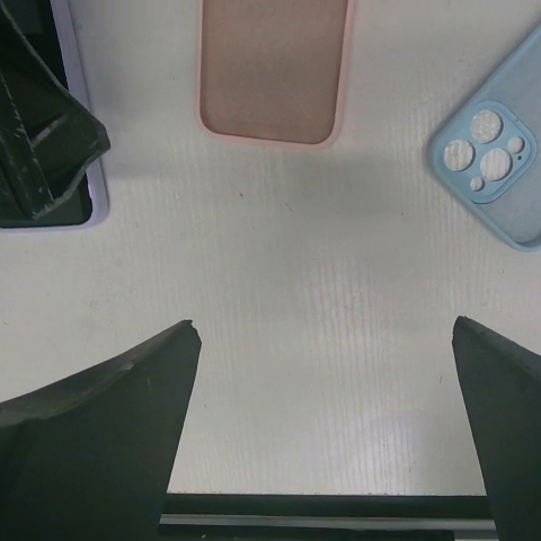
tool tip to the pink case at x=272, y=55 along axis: 145 mm
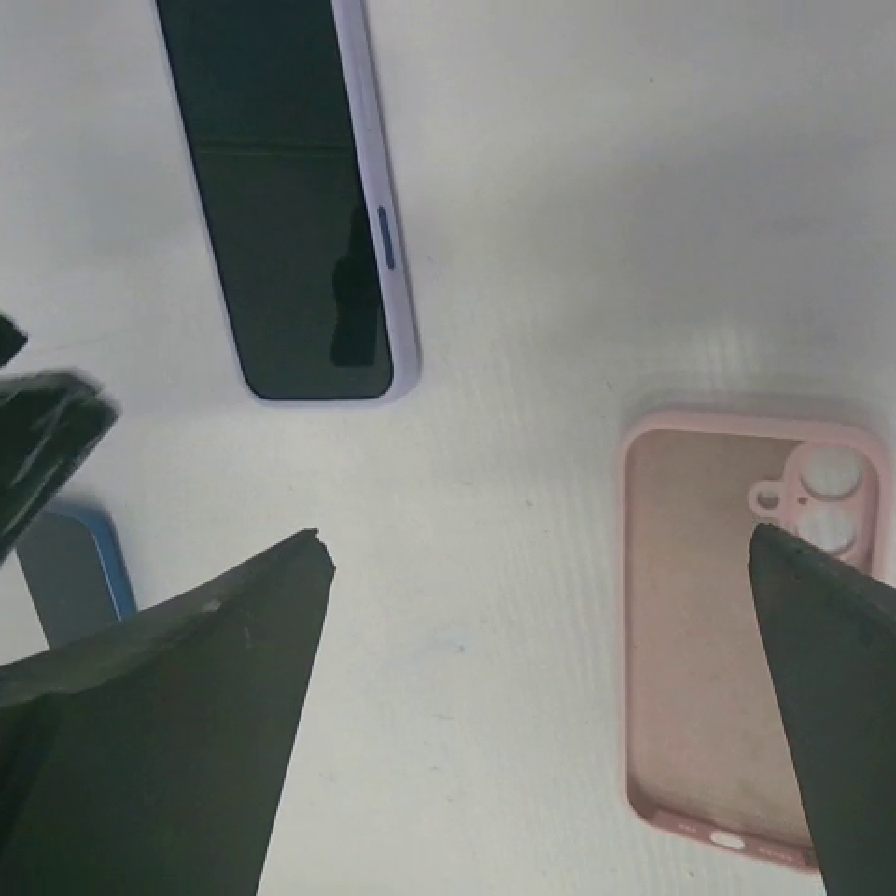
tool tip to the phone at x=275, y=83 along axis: 151 mm
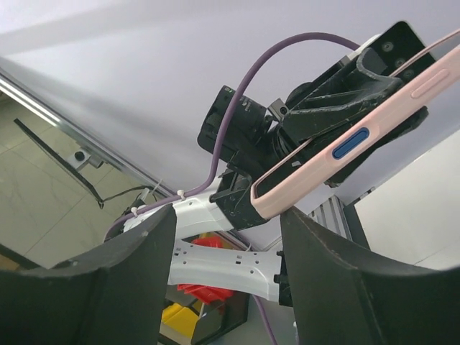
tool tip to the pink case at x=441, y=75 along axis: 24 mm
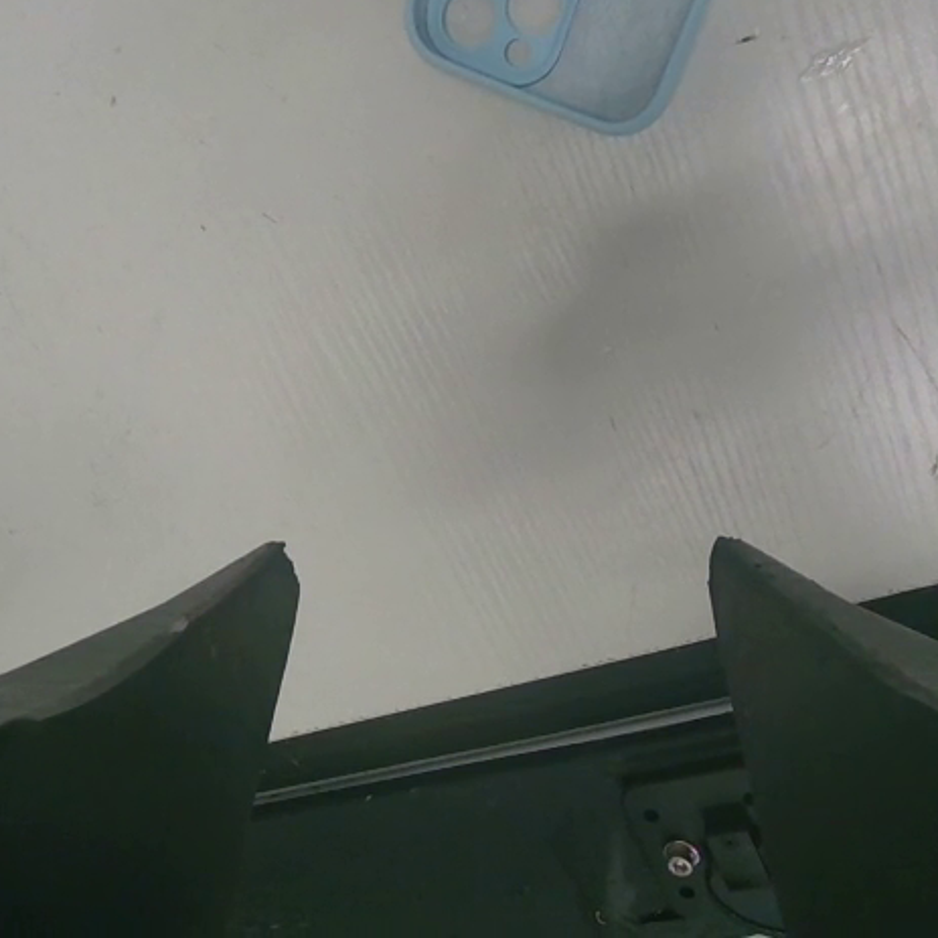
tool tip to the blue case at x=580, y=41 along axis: 161 mm
